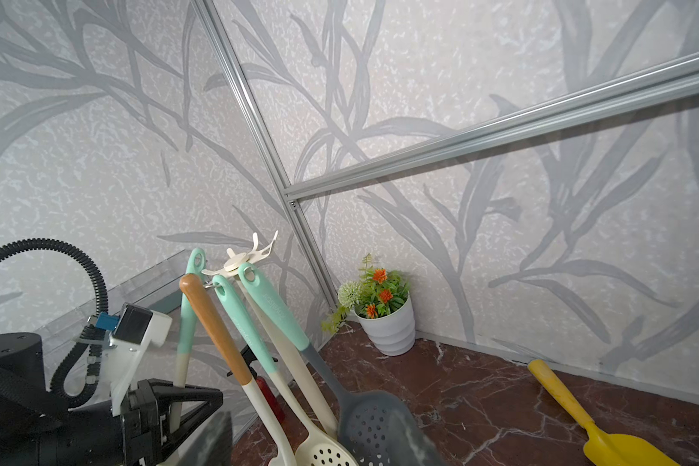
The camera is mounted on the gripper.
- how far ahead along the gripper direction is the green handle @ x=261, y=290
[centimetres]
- 16.5 cm along the approach axis.
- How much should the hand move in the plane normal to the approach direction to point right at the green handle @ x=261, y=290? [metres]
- You'd move 0.045 m left and 0.056 m down.
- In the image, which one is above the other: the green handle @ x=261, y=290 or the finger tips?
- In the image, the green handle @ x=261, y=290 is above the finger tips.
